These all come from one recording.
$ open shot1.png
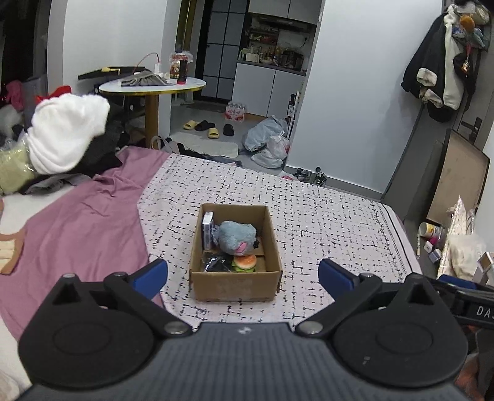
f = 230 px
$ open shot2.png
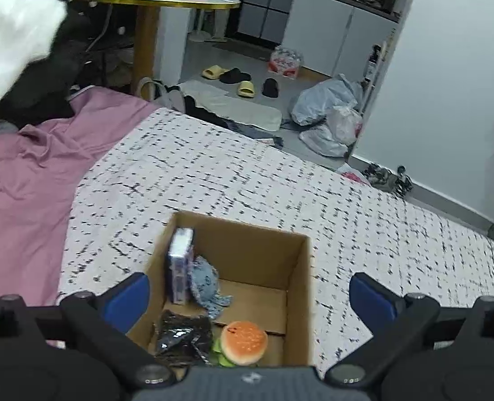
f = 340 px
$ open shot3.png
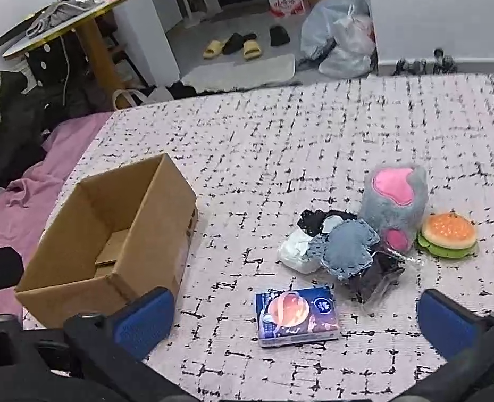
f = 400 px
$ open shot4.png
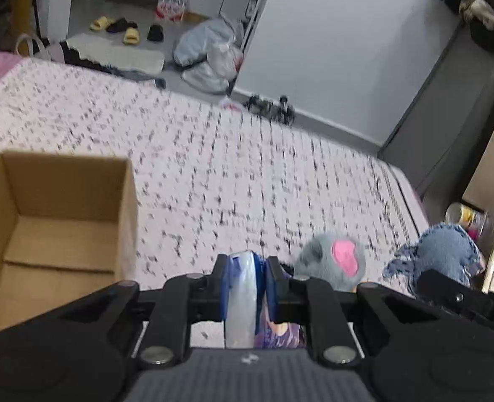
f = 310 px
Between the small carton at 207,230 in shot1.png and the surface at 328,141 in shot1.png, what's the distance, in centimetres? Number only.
140.6

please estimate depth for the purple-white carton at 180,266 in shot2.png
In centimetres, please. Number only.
32.4

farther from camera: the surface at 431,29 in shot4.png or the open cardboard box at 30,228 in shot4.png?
surface at 431,29 in shot4.png

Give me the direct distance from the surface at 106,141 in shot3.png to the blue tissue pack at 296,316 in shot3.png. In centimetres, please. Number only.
60.4

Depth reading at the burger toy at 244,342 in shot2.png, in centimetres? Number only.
29.9

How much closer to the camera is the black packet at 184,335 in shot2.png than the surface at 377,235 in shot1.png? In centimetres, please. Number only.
35.9

